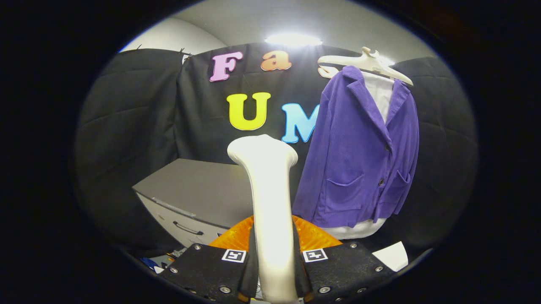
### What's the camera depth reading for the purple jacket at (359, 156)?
approximately 34.3 cm

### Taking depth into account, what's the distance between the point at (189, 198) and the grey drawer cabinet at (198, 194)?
approximately 3.1 cm

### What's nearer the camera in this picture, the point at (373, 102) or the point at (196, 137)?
the point at (373, 102)

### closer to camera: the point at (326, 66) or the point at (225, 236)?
the point at (225, 236)

